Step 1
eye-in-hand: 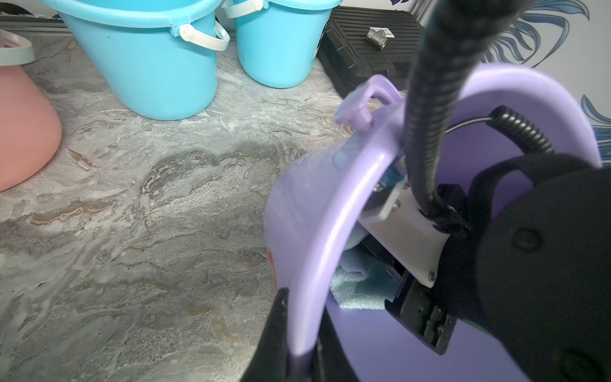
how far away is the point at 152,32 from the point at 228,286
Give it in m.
About 0.294 m, straight-line.
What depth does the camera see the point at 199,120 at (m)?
Somewhere near 0.373 m.
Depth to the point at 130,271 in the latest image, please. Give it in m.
About 0.262 m from the camera.
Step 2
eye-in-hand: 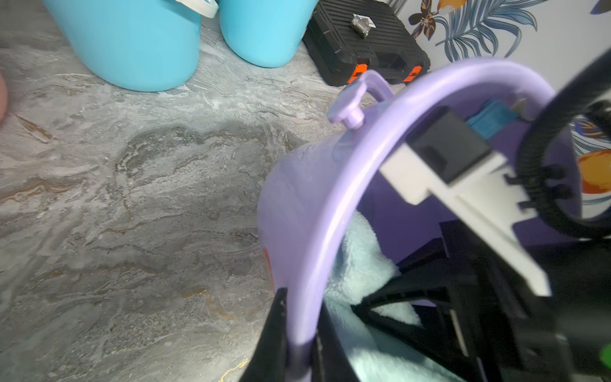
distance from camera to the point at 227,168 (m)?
I'd say 0.318 m.
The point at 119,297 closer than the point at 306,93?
Yes
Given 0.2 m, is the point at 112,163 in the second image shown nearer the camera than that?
No
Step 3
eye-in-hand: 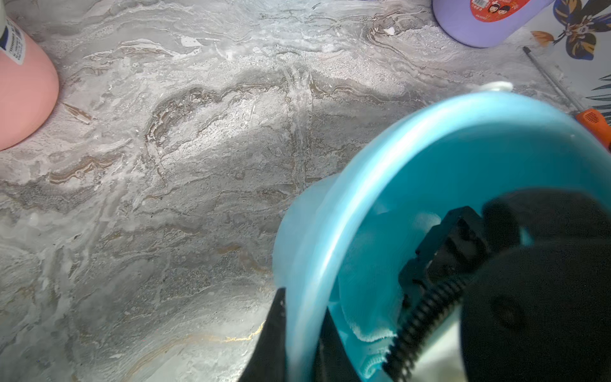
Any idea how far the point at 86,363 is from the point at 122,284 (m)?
It's about 0.073 m.
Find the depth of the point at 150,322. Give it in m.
0.225 m from the camera.
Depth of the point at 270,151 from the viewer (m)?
About 0.280 m from the camera.
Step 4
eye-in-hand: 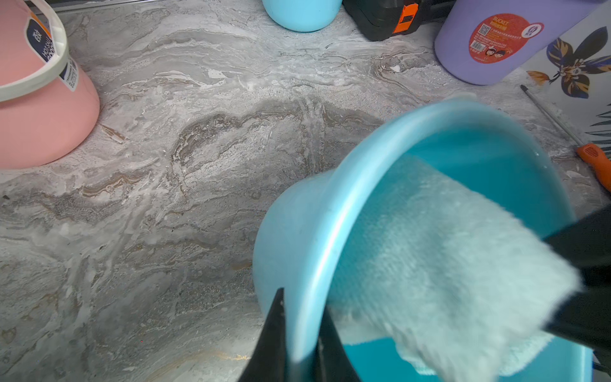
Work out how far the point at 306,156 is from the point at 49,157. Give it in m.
About 0.325 m apart.
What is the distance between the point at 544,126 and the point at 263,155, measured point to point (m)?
It's about 0.448 m.
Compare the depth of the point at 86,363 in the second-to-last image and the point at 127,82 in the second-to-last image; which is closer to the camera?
the point at 86,363 in the second-to-last image
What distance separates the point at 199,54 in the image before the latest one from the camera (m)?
About 0.285 m.
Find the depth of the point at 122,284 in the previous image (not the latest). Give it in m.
The depth is 0.232 m.
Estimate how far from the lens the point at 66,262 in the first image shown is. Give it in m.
Maybe 0.255 m.
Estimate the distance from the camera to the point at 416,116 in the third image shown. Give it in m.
Around 0.071 m.
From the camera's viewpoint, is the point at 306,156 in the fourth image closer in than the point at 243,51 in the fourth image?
Yes
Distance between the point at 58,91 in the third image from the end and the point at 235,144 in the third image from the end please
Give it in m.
Roughly 0.225 m.
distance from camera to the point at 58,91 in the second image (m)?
Approximately 0.274 m.
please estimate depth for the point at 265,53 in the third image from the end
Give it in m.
Its depth is about 0.402 m.
